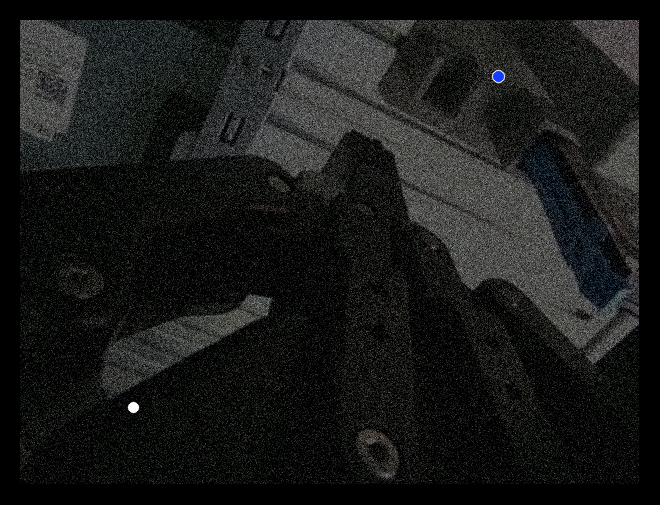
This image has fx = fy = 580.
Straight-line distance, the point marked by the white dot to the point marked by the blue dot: 320 mm.
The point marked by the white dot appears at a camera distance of 66 mm.
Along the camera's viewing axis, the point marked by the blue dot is 335 mm out.
